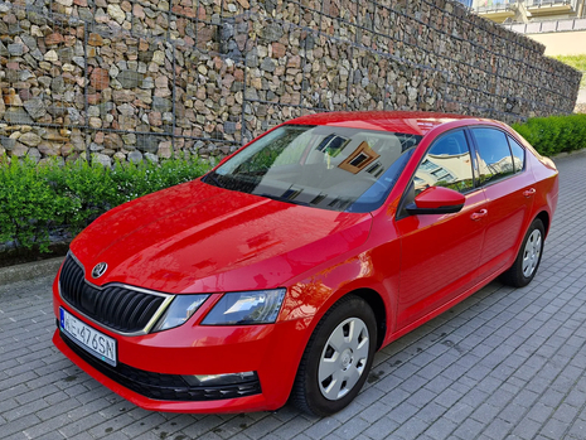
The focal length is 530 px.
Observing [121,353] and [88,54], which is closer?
[121,353]

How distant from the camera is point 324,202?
3.50 metres

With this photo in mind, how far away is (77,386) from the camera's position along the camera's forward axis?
3.29 m

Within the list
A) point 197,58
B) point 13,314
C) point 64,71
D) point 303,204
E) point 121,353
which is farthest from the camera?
point 197,58

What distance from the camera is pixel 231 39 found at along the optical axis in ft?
29.6

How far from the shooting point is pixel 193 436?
288 centimetres

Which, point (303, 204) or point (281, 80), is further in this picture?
point (281, 80)

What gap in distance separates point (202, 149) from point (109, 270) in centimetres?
600

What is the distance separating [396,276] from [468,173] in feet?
4.53

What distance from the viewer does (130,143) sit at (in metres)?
7.76

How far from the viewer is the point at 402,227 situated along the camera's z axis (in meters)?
3.44

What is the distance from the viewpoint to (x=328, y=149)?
13.2 ft

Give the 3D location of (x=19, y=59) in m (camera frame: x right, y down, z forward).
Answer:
(-3.43, -2.00, 6.61)

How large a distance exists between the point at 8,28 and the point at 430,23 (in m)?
11.2

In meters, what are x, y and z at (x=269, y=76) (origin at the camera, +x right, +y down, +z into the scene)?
(-0.44, -2.59, 9.61)

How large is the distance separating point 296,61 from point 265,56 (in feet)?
2.82

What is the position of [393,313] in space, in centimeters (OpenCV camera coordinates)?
(66, 62, 347)

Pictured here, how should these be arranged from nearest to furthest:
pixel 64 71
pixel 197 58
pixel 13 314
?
pixel 13 314, pixel 64 71, pixel 197 58

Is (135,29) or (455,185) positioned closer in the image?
(455,185)

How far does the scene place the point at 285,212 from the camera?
3.39m

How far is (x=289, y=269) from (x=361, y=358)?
863 millimetres

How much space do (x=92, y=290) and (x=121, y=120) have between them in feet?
17.2

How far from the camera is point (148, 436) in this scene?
285cm
